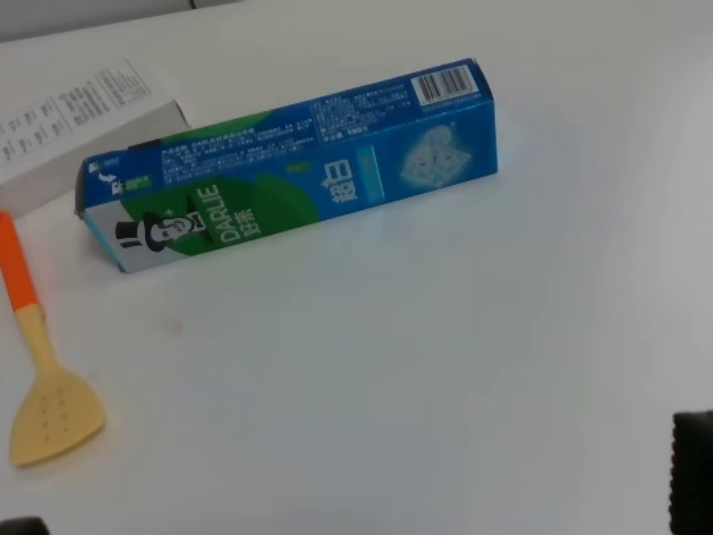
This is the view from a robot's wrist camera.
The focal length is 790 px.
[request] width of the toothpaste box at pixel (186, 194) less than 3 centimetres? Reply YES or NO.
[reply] NO
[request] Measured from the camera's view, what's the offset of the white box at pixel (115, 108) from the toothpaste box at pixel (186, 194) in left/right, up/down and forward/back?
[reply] 7.5 centimetres left / 7.2 centimetres up / 9.9 centimetres forward
